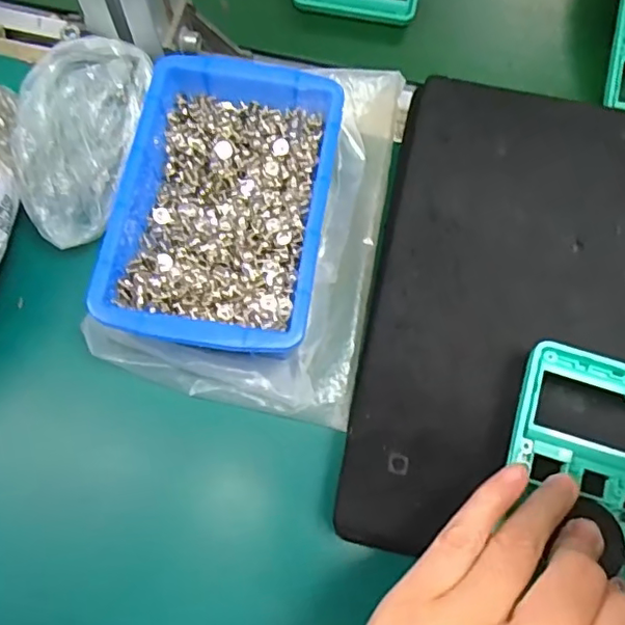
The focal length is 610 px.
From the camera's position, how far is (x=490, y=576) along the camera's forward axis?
208 mm

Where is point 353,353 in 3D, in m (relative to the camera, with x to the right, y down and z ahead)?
(0.021, 0.021, 0.306)

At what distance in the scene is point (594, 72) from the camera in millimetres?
382

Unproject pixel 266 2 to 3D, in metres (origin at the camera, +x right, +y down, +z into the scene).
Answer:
(-0.030, -0.201, 0.394)

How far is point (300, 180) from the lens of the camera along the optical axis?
12.32 inches

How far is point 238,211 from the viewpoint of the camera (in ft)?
1.034

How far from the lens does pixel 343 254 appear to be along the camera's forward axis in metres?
0.326

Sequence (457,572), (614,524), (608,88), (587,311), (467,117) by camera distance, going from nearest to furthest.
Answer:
(457,572) < (614,524) < (587,311) < (467,117) < (608,88)

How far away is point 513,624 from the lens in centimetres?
19.3

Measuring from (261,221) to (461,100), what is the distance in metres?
0.130

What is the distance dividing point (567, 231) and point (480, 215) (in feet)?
0.151

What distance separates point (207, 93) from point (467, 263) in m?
0.162

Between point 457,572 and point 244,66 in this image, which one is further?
point 244,66

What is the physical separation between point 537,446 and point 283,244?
15.1 cm

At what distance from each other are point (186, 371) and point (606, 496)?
0.199 m

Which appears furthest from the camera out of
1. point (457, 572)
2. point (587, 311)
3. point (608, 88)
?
point (608, 88)

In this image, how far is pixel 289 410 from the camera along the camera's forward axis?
0.300 metres

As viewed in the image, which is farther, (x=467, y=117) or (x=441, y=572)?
(x=467, y=117)

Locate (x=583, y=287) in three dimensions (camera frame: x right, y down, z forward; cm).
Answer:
(13.5, -1.3, 30.2)

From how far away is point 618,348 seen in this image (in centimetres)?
29.2

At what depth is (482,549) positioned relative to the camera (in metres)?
0.215

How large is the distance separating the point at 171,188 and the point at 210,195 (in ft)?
0.066

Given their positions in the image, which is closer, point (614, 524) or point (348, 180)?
point (614, 524)
